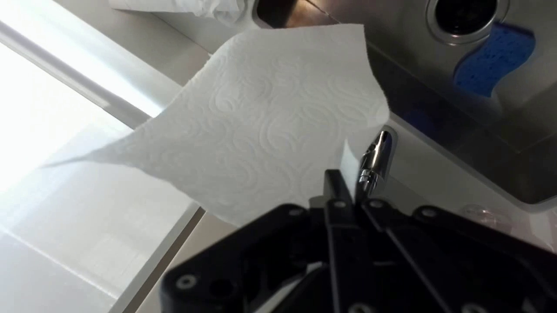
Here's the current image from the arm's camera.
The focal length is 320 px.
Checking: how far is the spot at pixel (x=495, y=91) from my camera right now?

It's 24.1 inches away.

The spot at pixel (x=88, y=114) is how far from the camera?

Roughly 29.1 inches.

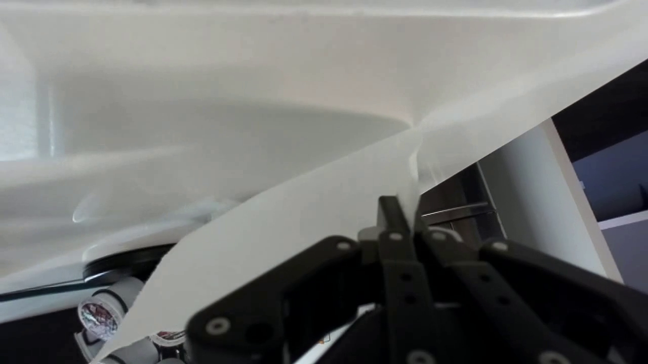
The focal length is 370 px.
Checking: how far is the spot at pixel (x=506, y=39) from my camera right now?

It's 6.1 inches away.

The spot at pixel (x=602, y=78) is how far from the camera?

Roughly 8.8 inches.

